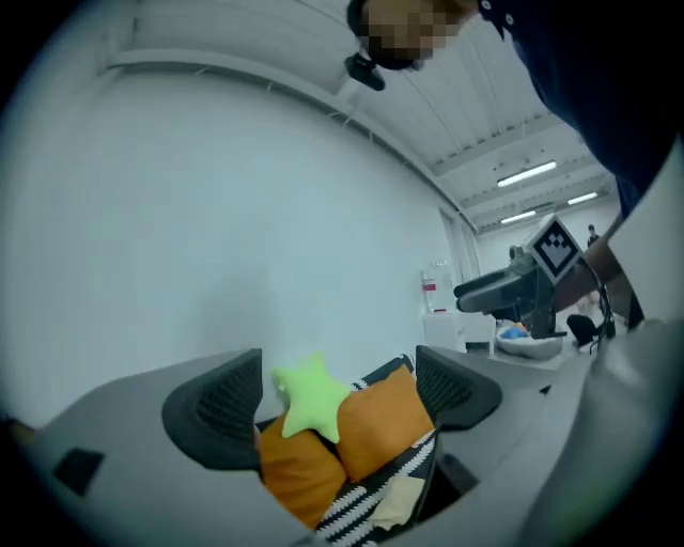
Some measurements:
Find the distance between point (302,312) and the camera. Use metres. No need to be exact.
The camera is 0.77 metres from point (302,312).
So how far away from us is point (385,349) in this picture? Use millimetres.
Looks like 1027 millimetres.
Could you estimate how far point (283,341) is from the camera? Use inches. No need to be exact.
27 inches or so.
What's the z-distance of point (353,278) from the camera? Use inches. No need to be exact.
The depth is 39 inches.
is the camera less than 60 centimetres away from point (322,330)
no
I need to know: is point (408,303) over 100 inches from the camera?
no
